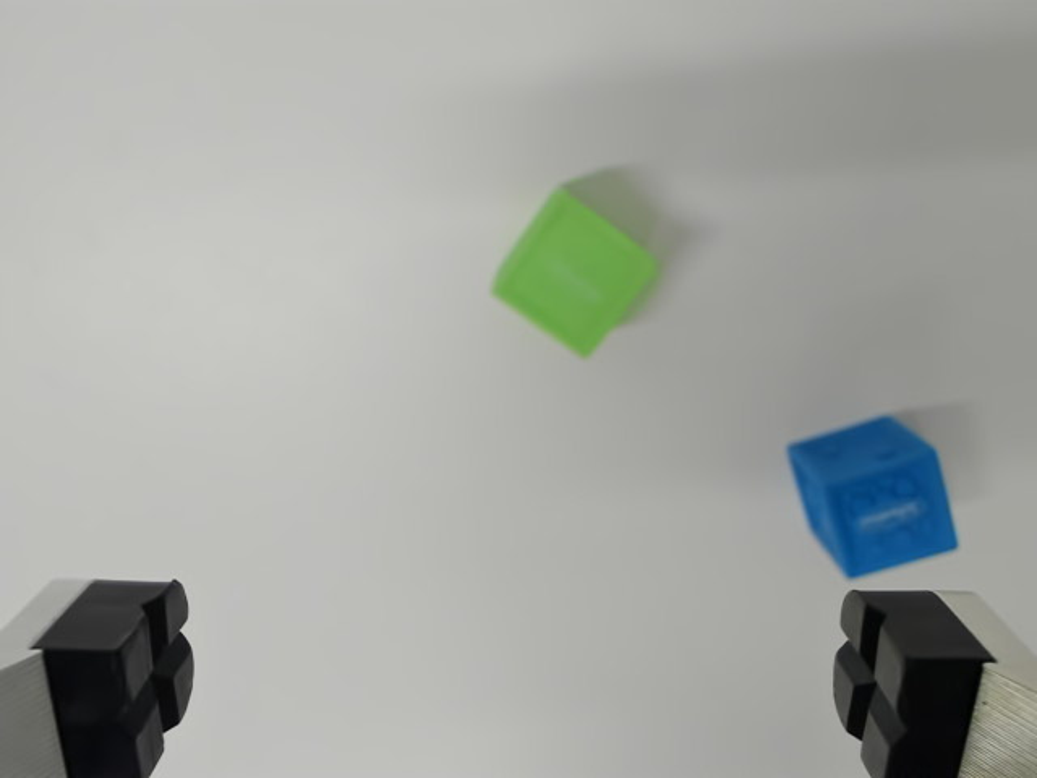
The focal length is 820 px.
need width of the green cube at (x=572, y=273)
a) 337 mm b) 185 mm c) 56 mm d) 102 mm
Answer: c) 56 mm
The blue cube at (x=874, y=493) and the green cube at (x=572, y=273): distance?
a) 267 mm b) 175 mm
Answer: b) 175 mm
